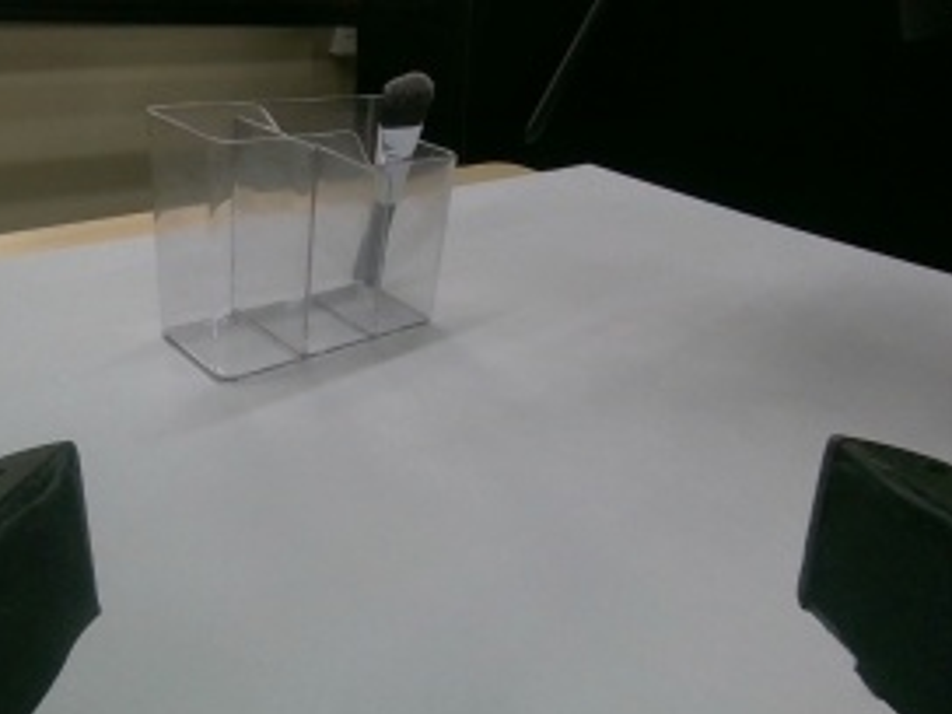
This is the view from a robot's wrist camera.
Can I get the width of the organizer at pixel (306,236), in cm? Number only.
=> 13.3
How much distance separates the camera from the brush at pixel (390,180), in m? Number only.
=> 0.326
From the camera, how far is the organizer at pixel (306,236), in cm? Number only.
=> 31.1
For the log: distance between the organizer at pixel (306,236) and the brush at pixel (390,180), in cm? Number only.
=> 4.7
